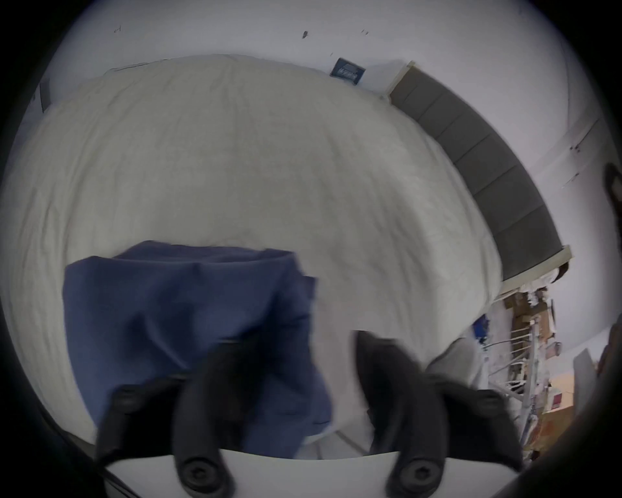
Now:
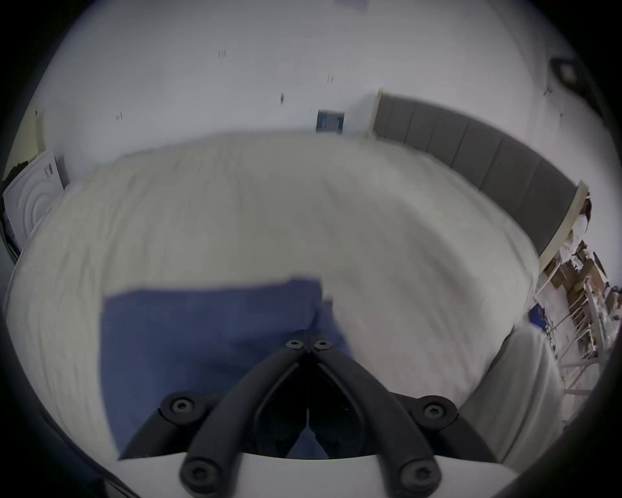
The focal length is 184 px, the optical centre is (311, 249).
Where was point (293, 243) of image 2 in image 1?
[286, 200]
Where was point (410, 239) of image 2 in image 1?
[399, 224]
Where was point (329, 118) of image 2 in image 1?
[348, 68]
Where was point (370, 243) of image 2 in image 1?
[361, 218]
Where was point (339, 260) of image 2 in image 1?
[329, 230]
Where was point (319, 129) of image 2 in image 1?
[334, 75]
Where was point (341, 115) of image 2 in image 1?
[361, 70]
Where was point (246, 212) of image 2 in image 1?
[239, 151]
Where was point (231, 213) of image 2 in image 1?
[221, 148]
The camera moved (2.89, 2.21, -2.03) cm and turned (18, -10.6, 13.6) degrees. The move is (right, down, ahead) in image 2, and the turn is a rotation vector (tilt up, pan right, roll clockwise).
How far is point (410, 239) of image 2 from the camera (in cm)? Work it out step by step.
Match in image 1: (399, 224)
Lens distortion: too large to triangulate
Depth: about 29.1 cm
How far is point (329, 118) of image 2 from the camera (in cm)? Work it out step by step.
Match in image 1: (348, 68)
Lens distortion: too large to triangulate
Depth: about 95.6 cm
